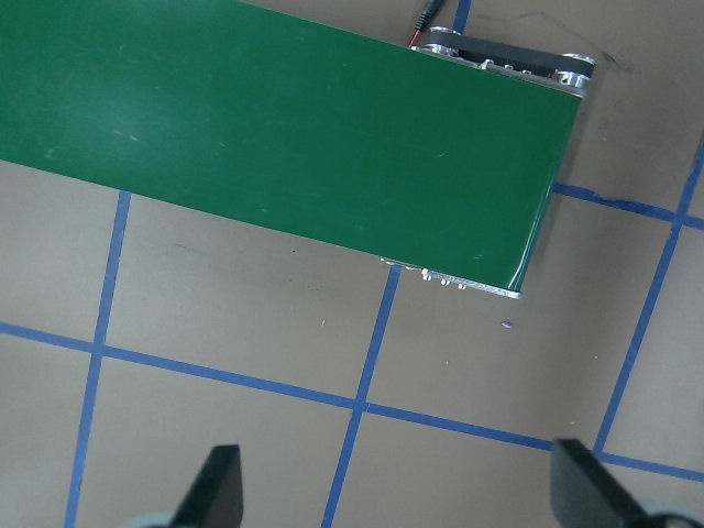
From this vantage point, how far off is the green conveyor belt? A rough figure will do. I'd say 36 cm.
